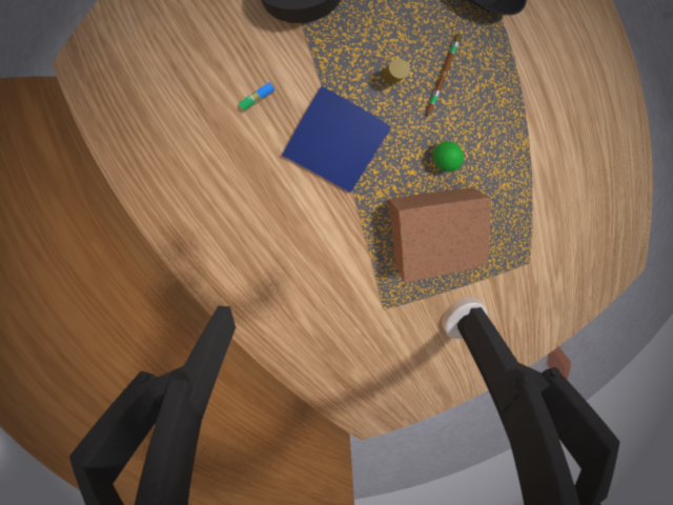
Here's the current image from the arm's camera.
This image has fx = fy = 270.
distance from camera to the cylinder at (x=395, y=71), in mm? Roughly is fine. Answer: 258 mm
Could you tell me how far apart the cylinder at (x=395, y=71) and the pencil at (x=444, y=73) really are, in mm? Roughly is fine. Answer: 86 mm
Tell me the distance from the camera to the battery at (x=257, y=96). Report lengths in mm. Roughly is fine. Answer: 293 mm
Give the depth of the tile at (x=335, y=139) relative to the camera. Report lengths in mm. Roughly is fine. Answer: 327 mm
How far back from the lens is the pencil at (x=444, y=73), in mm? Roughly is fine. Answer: 284 mm
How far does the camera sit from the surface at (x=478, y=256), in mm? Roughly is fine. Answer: 347 mm
